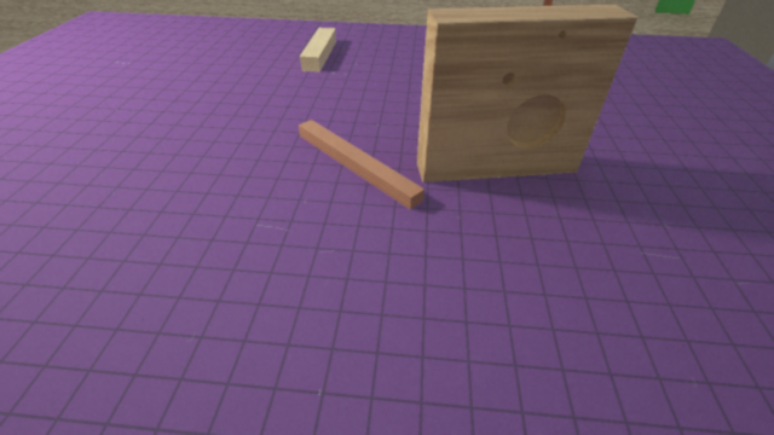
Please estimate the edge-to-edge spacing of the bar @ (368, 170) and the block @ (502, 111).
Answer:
15mm
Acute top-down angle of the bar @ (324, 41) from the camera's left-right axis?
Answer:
84 degrees
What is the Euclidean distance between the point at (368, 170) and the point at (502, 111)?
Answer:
92mm
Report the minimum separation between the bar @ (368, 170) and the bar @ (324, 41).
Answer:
116mm
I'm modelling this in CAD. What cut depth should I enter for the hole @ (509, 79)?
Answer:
3mm
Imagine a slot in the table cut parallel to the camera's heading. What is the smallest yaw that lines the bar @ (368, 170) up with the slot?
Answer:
44 degrees
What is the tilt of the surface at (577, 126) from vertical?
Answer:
0 degrees
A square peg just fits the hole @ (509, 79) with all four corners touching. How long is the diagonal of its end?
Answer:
8mm
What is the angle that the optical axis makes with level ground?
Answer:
42 degrees
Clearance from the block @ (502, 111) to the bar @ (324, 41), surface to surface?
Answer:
182mm
